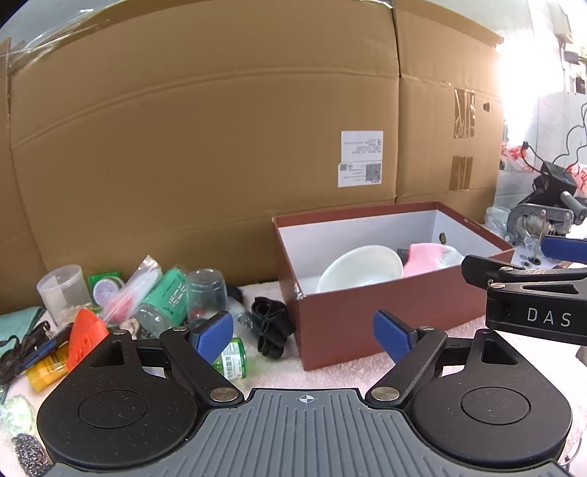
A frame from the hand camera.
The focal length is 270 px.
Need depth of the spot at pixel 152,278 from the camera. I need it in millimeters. ~305 mm.
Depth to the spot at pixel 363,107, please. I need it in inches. ~14.8 in.
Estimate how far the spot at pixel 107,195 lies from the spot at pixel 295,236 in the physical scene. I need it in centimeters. ~29.7 cm.
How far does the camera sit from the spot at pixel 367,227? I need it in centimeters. ~42.4 cm.
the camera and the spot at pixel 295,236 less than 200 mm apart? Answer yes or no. No.
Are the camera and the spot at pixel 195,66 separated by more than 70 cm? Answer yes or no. No.
